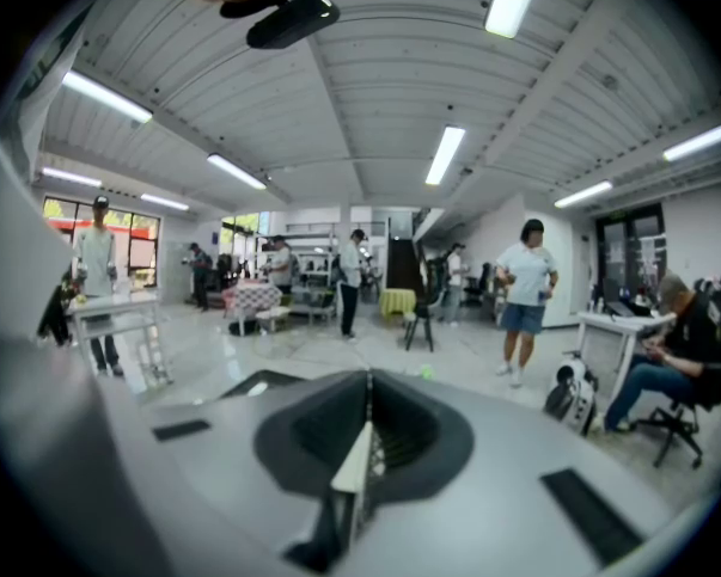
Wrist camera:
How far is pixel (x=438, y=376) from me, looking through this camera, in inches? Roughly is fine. 65 in
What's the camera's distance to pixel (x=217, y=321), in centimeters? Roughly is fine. 303 cm
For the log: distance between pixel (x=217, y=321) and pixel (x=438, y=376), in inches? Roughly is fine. 153 in
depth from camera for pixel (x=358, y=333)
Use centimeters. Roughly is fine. 294 cm
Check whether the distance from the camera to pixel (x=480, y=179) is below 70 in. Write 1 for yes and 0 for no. 0
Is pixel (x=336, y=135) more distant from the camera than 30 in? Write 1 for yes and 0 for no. 1
